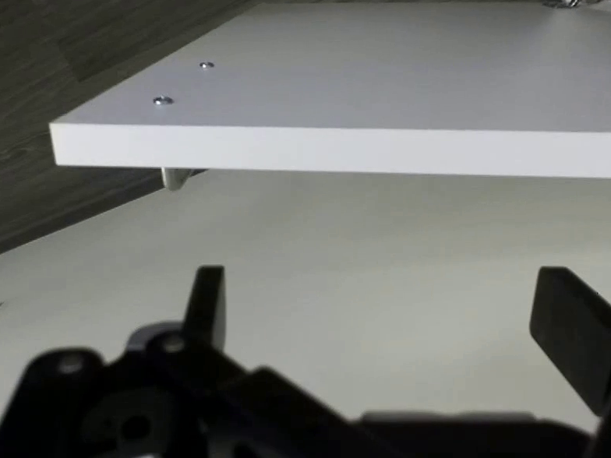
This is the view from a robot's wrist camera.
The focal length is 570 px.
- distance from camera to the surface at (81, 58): 1.03 m
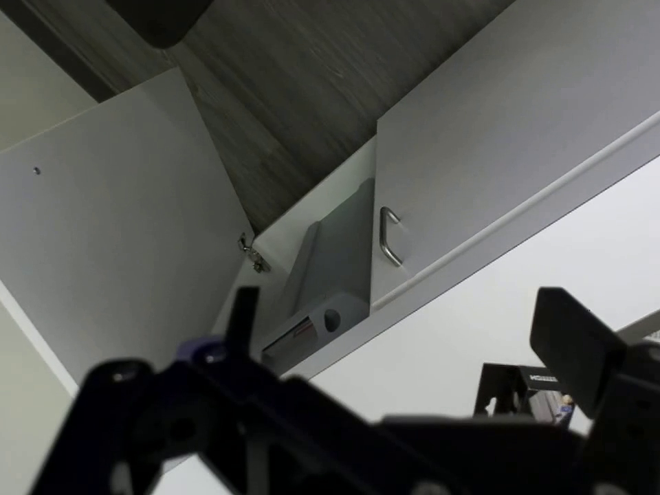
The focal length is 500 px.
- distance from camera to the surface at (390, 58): 1.22 m
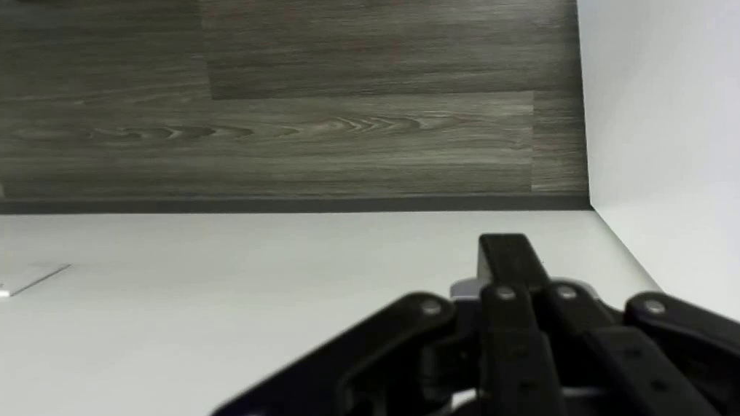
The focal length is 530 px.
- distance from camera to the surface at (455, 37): 1.07 m
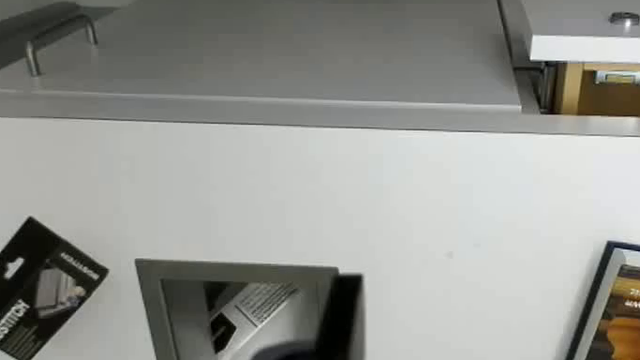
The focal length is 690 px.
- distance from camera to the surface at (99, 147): 0.55 m
